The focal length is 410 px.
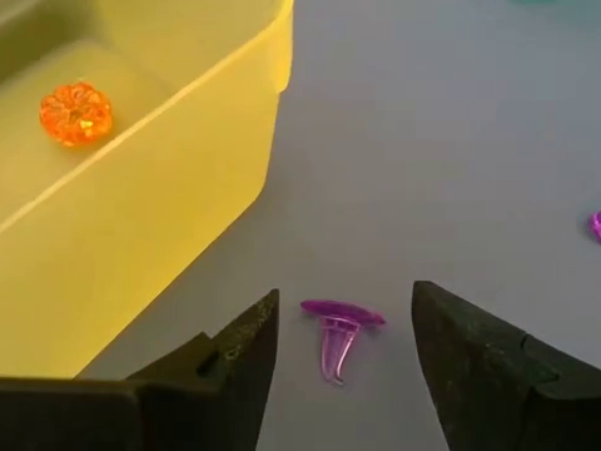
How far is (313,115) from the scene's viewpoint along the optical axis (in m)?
0.152

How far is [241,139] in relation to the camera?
0.093 m

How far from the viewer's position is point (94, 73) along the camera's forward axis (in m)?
0.155

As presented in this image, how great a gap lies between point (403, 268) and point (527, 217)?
4.7cm

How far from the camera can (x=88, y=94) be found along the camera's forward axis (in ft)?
0.457

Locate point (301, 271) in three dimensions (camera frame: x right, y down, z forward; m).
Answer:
(0.000, 0.014, 0.124)

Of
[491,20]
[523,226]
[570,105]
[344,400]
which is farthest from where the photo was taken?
[491,20]

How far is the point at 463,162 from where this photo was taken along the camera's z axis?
0.469ft

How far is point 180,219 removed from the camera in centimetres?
9.5

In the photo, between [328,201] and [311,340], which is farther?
[328,201]

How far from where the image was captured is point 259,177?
119 millimetres

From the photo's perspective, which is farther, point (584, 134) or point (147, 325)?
point (584, 134)

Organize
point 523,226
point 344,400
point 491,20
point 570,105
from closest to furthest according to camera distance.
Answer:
point 344,400 < point 523,226 < point 570,105 < point 491,20

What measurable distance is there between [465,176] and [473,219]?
0.056 ft

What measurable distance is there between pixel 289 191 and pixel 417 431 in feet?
0.264

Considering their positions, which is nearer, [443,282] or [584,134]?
[443,282]

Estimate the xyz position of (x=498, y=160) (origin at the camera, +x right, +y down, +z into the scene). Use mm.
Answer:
(70, -23, 143)

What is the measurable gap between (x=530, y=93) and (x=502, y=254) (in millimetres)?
73

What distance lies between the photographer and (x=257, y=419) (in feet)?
0.262

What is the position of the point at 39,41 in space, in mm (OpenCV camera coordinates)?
(-100, -70, 154)

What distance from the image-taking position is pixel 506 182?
13.9cm

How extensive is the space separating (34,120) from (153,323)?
91 mm

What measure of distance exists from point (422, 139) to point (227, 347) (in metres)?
0.111
